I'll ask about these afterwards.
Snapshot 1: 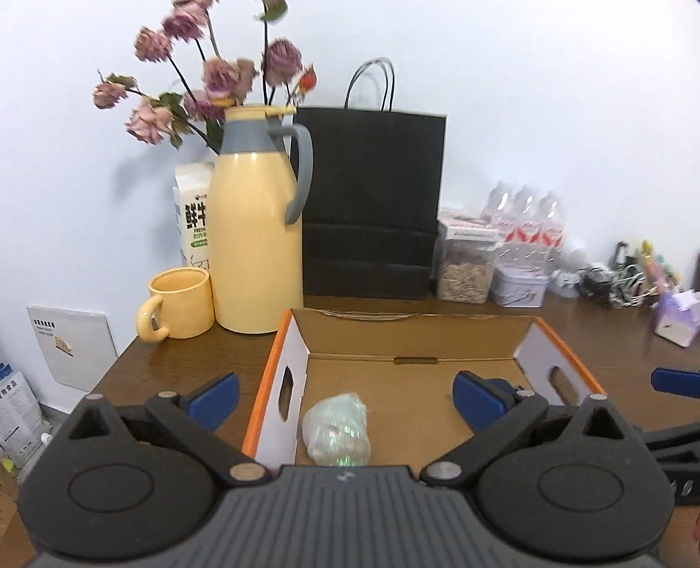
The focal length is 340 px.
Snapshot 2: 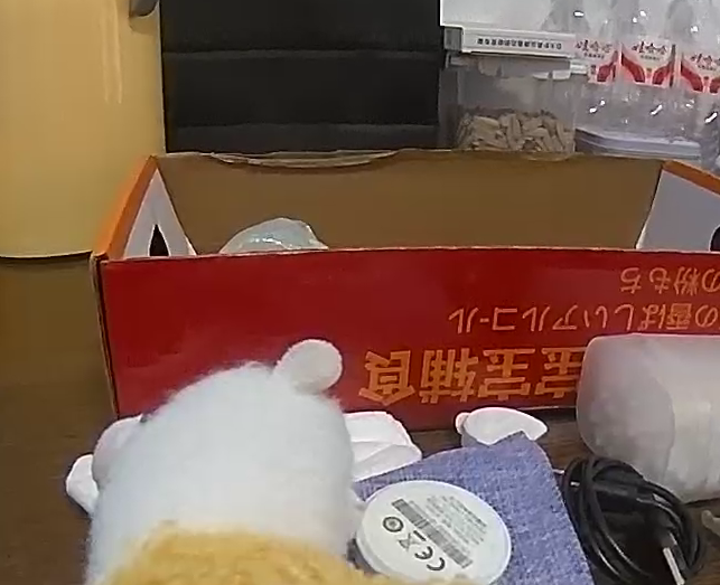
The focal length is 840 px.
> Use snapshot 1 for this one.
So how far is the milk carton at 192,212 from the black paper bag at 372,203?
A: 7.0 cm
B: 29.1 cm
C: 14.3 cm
B
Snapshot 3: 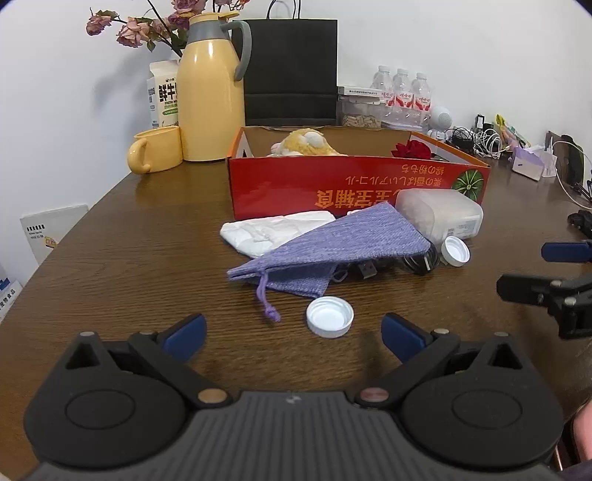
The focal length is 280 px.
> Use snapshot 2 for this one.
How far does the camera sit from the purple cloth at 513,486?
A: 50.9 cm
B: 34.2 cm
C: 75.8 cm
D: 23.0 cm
D
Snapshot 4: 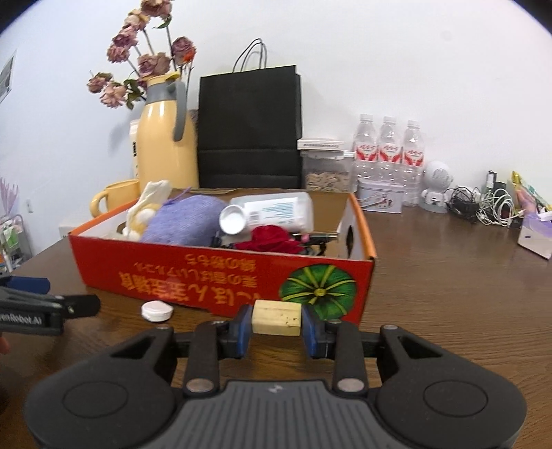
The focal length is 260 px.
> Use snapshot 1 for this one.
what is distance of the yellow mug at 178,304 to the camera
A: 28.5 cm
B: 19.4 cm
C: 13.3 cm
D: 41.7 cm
D
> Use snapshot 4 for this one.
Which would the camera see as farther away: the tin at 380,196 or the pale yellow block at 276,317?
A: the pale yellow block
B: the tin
B
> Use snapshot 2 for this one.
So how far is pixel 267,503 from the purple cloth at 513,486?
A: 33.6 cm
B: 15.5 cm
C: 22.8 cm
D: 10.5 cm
D
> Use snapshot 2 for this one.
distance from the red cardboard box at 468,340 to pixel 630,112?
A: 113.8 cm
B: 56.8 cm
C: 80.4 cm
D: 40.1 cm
B
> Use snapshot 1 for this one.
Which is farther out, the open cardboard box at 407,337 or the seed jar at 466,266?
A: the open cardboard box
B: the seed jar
B
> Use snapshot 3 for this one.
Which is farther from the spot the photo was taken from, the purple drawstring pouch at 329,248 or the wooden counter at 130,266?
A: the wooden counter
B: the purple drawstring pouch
A
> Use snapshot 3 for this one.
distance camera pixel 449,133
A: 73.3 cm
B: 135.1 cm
A
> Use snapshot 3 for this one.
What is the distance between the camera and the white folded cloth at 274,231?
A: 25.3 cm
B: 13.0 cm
A
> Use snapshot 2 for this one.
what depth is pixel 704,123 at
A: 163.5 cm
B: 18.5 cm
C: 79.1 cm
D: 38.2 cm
C
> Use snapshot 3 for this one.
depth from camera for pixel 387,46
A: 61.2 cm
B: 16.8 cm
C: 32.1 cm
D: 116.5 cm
A
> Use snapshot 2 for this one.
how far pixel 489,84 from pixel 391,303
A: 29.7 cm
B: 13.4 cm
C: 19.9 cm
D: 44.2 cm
D
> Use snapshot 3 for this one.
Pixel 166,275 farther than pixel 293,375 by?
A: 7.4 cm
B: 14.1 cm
A
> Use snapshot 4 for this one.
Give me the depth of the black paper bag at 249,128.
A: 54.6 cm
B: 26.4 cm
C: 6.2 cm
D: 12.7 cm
A
